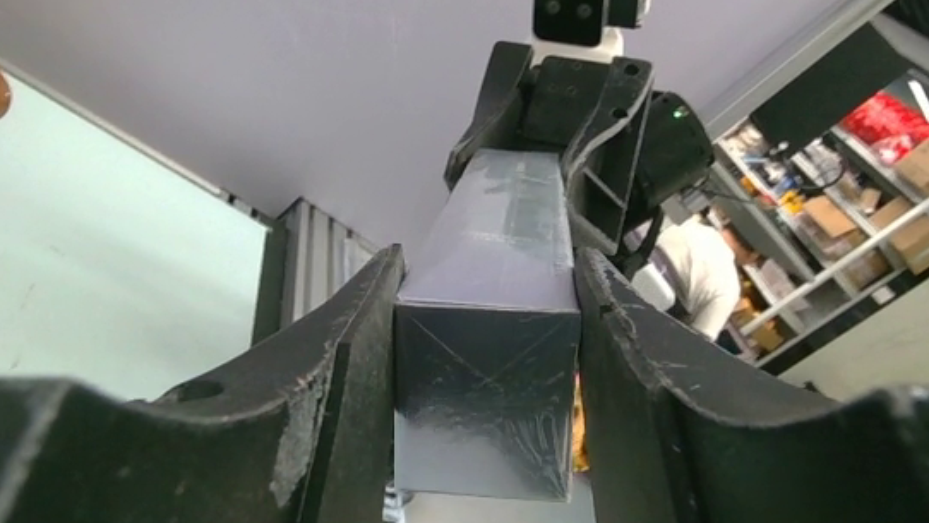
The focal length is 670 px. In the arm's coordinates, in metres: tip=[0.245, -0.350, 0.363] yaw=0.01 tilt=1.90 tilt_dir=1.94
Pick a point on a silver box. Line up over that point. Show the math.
Silver box: at (487, 319)
Going straight down, the gripper lands at: (487, 262)
Error right in the image ≈ -0.001 m
Error up in the image ≈ -0.025 m
Image right, in the arm's axes = (cos(yaw), sin(yaw)) = (cos(0.01), sin(0.01)) = (1.000, 0.010)
Image up, in the arm's axes = (-sin(yaw), cos(yaw)) = (-0.010, 1.000)
Move = error right * image right + error up * image up = -0.001 * (1.000, 0.010) + (-0.025) * (-0.010, 1.000) = (-0.001, -0.025) m
Target = tip + move = (0.245, -0.350) + (-0.001, -0.025) = (0.244, -0.375) m
Distance to move = sqrt((-0.001)^2 + (-0.025)^2) = 0.025 m
Lined up before moving (within 0.02 m)? 0.025 >= 0.02, so no
